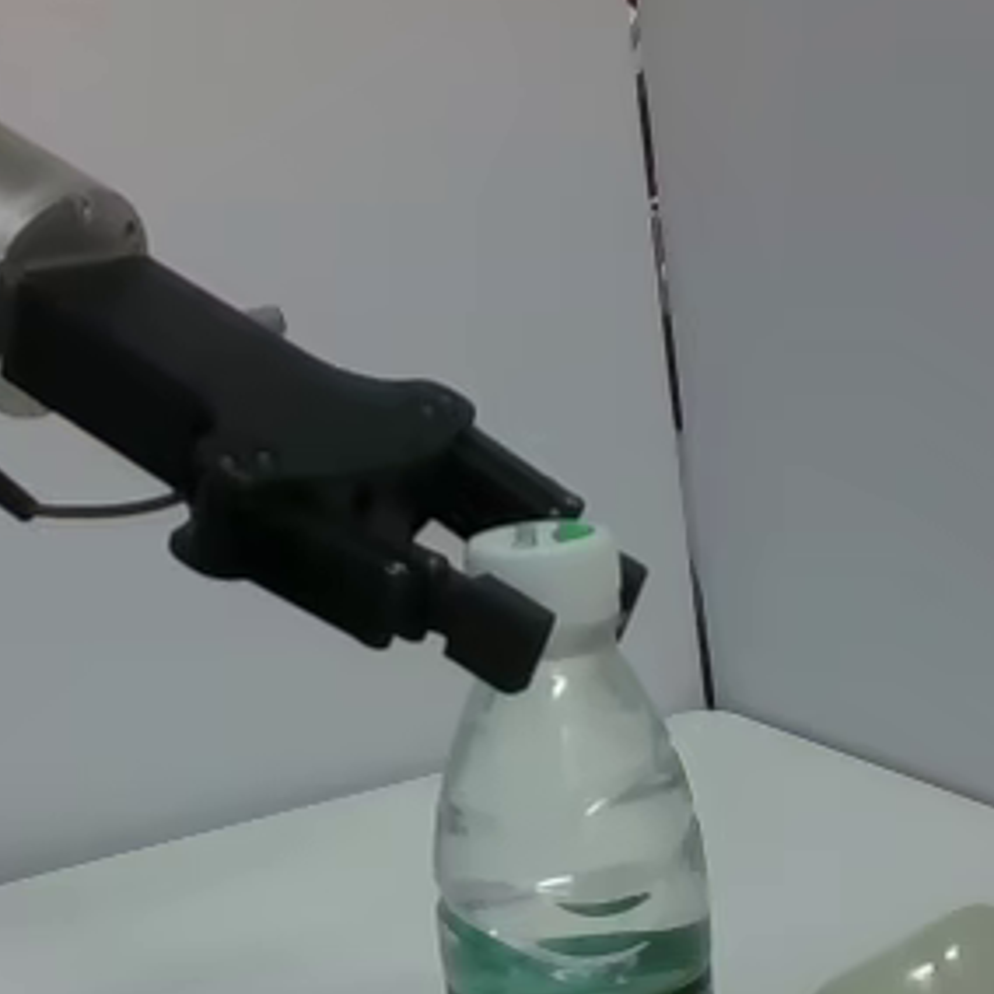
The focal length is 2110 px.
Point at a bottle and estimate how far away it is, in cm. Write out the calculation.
Pixel: (568, 848)
Edge pixels: (446, 951), (707, 930)
Size in the image = √((707 − 446)² + (951 − 930)²) = 262 px
True size ≈ 5.8 cm
Distance = focal length × true size ÷ size in the image = 2110 × 5.8 ÷ 262 = 46.7 cm
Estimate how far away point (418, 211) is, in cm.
89.5
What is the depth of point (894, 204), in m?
0.773
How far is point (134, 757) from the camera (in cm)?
91.5
